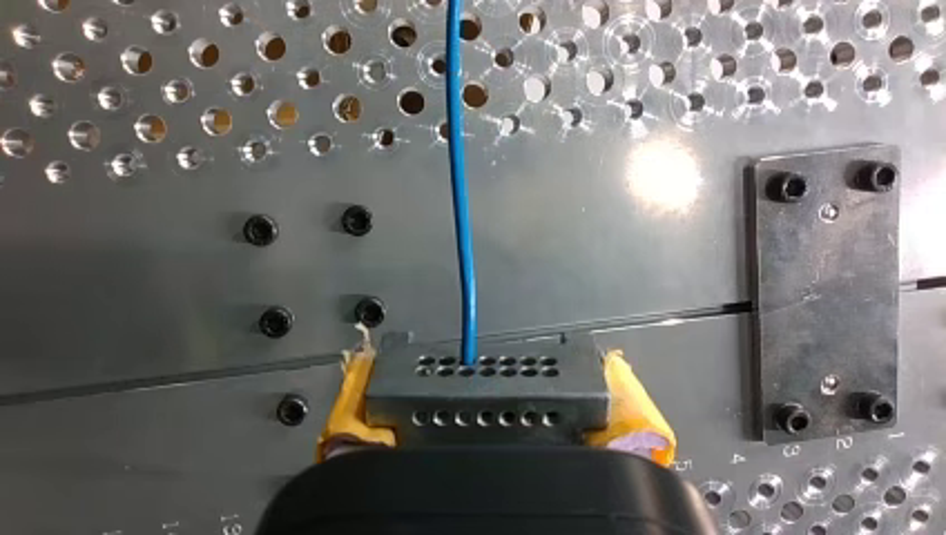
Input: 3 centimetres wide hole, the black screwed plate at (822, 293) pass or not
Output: no
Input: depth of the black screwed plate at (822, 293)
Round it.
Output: That's 0.23 metres.
